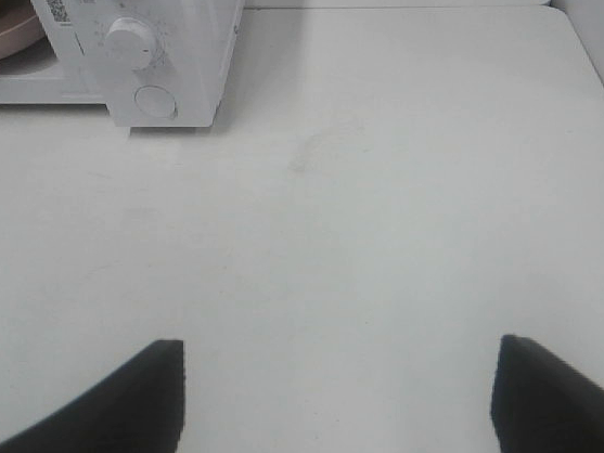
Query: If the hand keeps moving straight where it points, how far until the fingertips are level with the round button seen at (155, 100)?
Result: ~37.7 cm
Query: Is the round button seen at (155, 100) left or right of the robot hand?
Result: Left
